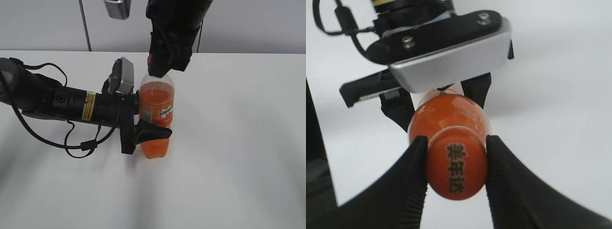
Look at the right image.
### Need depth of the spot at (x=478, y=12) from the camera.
13.8 centimetres

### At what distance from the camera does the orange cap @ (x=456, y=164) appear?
9.9 centimetres

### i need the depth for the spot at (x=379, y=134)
32.9 centimetres

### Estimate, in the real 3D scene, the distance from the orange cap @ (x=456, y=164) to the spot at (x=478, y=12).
8.9 centimetres

